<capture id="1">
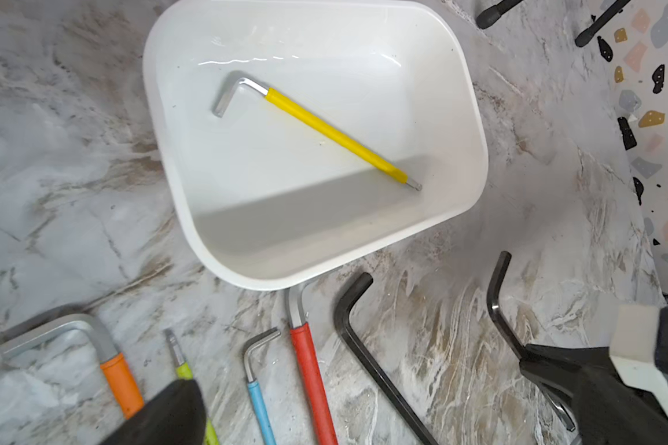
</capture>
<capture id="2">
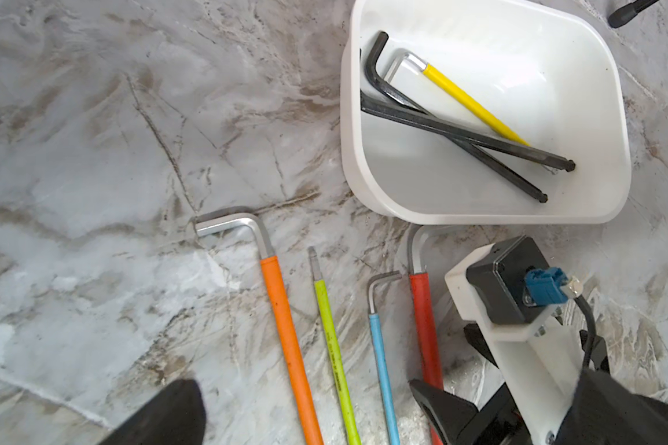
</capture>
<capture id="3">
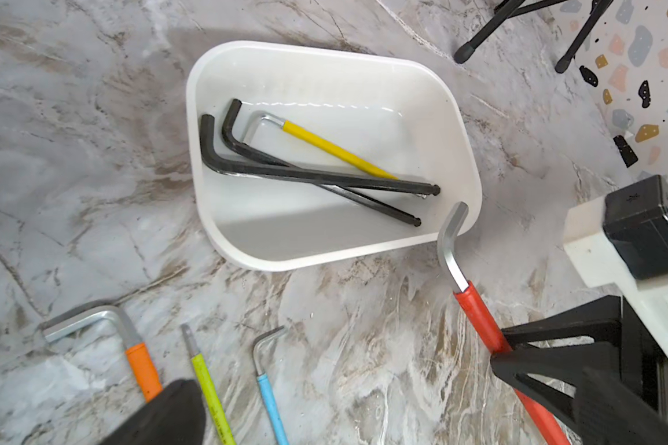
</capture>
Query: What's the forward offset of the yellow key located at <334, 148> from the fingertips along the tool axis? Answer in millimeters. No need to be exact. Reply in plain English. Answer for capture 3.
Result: 272 millimetres forward.
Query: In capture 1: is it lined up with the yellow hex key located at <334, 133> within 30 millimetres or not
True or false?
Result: false
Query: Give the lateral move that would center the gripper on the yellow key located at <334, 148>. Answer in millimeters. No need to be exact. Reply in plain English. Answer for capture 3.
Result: Roughly 52 millimetres left for the yellow key located at <334, 148>.
